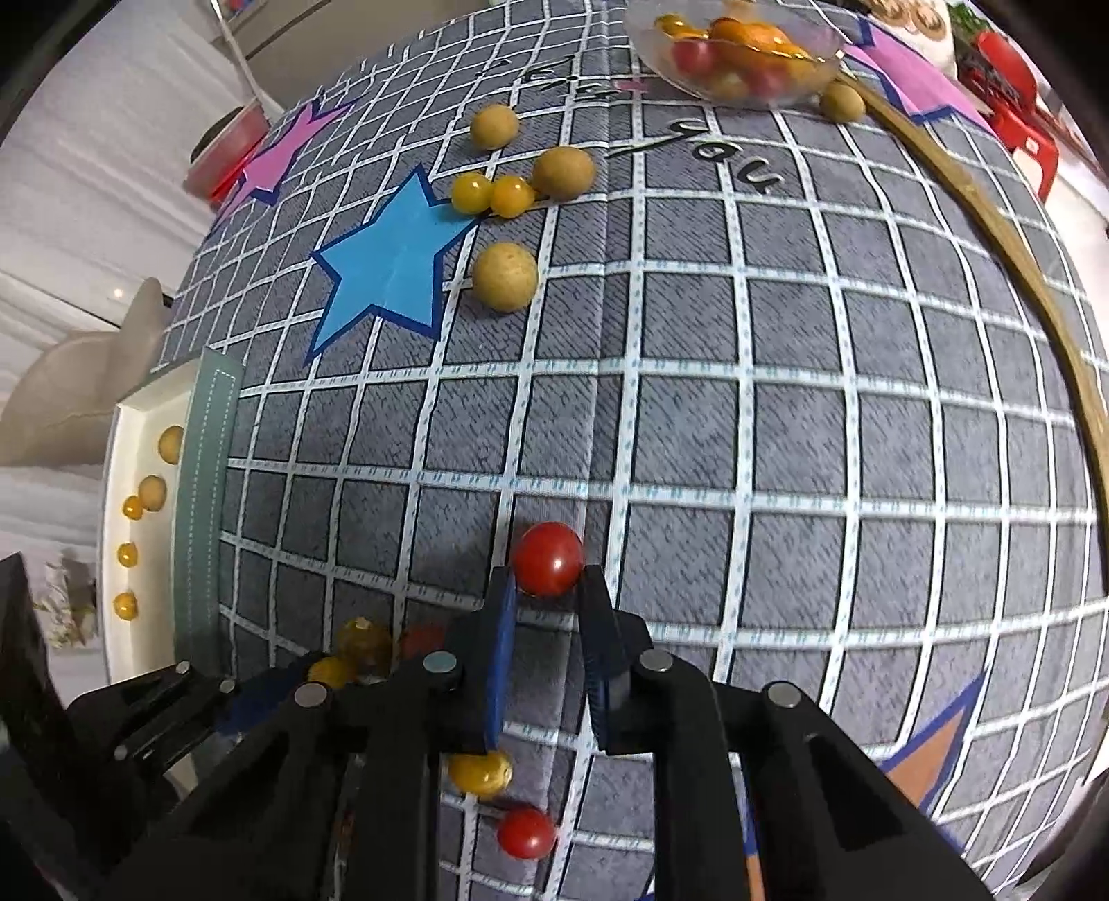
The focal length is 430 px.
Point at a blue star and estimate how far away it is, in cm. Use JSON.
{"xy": [382, 267], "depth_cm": 19.0}
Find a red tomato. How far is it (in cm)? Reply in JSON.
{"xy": [548, 558], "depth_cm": 11.5}
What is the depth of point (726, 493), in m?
0.126
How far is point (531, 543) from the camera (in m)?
0.119
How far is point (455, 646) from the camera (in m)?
0.089
